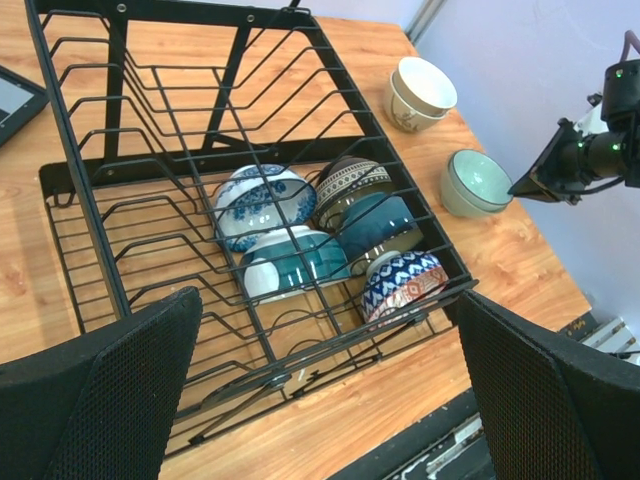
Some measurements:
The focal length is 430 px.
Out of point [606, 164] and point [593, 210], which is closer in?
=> Point [606, 164]
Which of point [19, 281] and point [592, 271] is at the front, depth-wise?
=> Point [19, 281]
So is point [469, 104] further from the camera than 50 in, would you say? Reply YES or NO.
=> NO
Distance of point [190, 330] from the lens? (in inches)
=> 5.6 in
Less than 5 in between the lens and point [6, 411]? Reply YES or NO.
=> YES
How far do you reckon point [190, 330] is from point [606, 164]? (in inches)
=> 20.7 in
